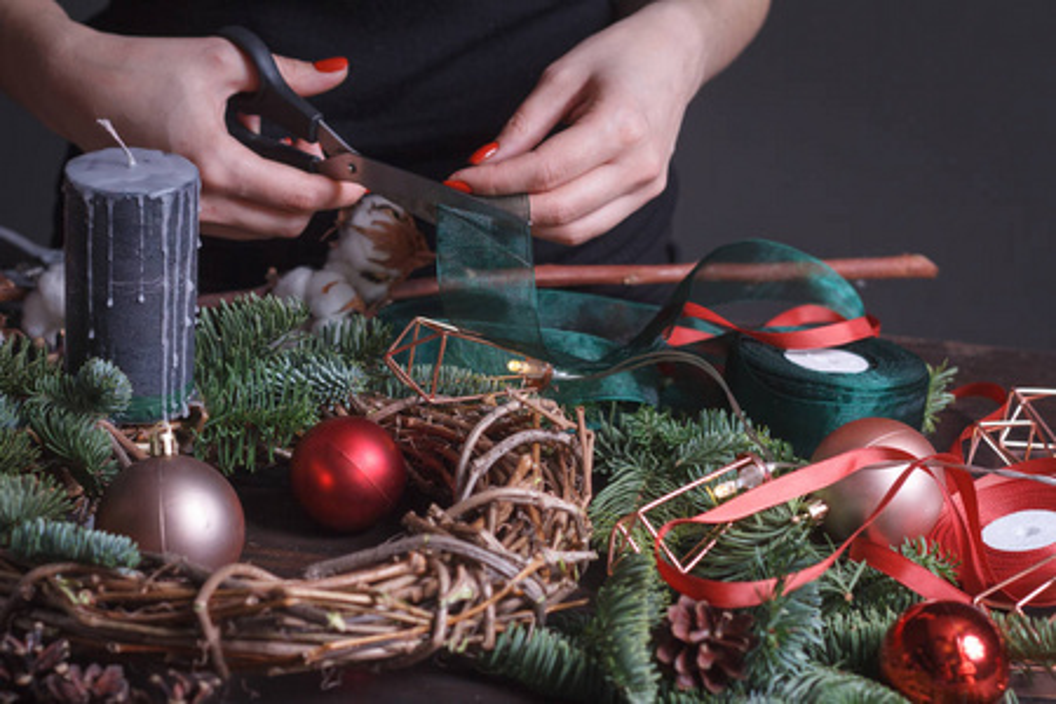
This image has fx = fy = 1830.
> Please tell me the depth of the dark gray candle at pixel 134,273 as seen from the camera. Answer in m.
0.853 meters.
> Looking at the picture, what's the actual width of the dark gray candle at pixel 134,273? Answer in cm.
6.1 centimeters.
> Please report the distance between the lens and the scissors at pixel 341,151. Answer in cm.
103.3 centimeters.
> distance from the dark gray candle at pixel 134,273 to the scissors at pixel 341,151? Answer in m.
0.210 meters.
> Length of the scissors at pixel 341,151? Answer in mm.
202 millimeters.
